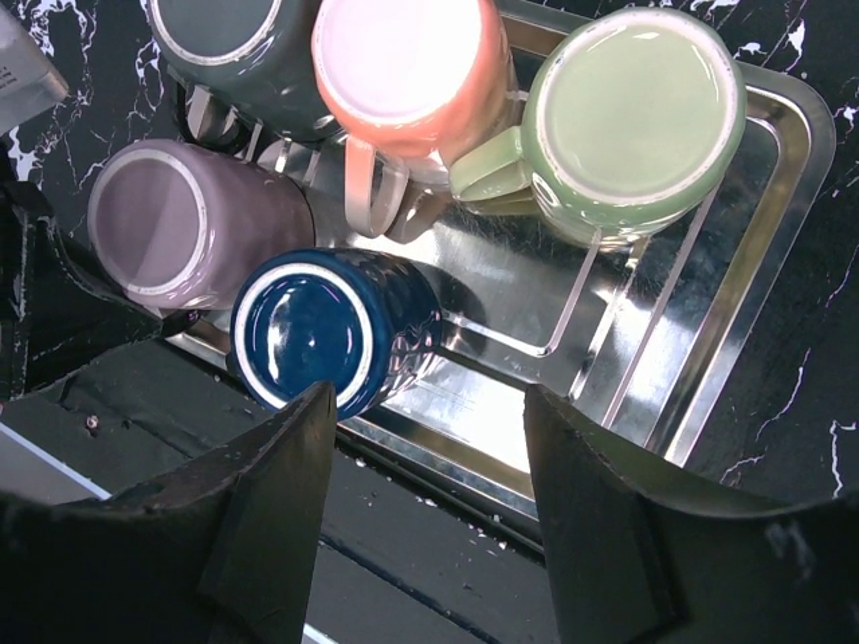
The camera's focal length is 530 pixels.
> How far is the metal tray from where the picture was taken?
~28.4 centimetres
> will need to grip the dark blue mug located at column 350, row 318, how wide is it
~6.4 centimetres
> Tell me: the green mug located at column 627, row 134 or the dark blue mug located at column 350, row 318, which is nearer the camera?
the green mug
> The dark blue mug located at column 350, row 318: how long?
~11.1 centimetres
